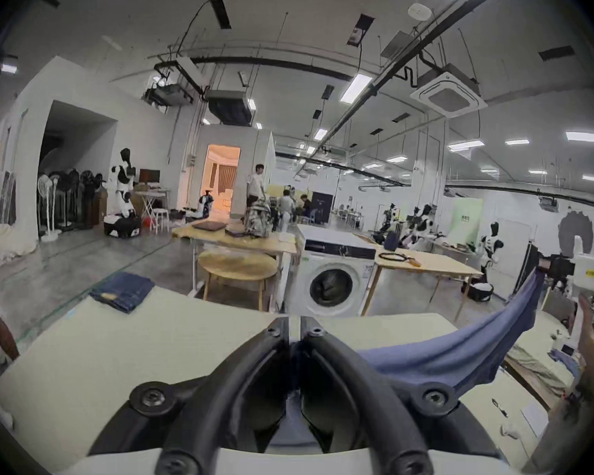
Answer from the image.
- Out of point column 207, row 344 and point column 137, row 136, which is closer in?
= point column 207, row 344
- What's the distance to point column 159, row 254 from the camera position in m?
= 2.41
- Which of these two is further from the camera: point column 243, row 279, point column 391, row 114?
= point column 391, row 114
